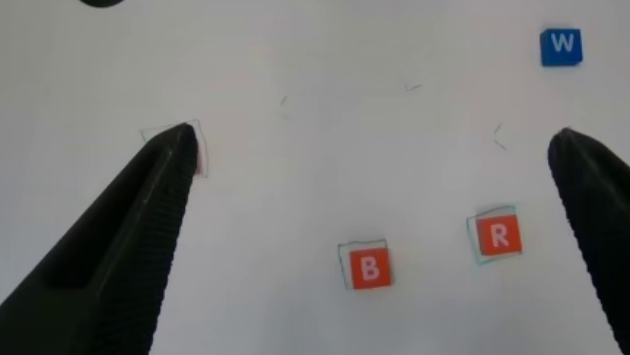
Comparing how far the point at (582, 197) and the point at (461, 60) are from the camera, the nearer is the point at (582, 197).
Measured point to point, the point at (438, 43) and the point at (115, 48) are 280 mm apart.
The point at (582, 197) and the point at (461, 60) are 327 mm apart.
